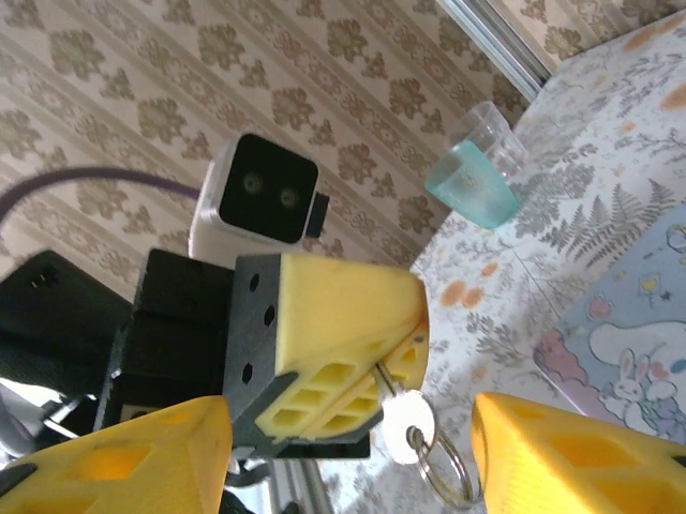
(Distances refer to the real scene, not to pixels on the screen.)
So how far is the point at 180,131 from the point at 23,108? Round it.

Around 0.20 metres

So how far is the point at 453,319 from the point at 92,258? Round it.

Around 0.52 metres

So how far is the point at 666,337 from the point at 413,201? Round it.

Around 0.55 metres

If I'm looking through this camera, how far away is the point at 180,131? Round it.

Around 0.62 metres

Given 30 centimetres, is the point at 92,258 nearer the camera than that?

No

